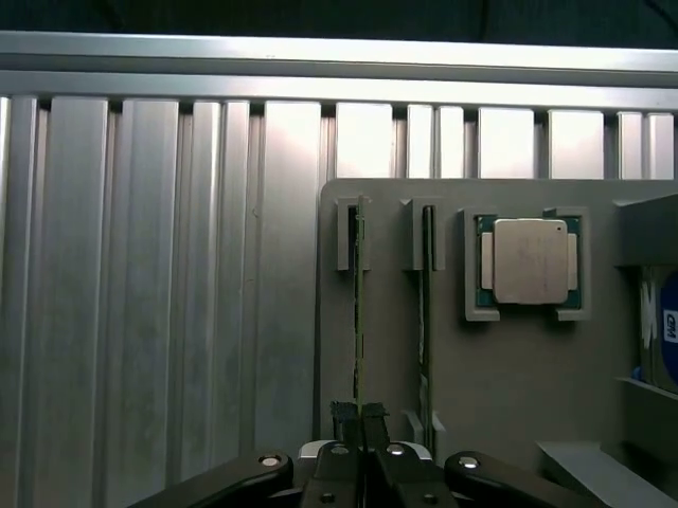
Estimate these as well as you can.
What's the grasp width for the square silver CPU chip at 528,246?
[A] 8.0 centimetres
[B] 1.8 centimetres
[C] 3.8 centimetres
[D] 0.8 centimetres
=> [C] 3.8 centimetres
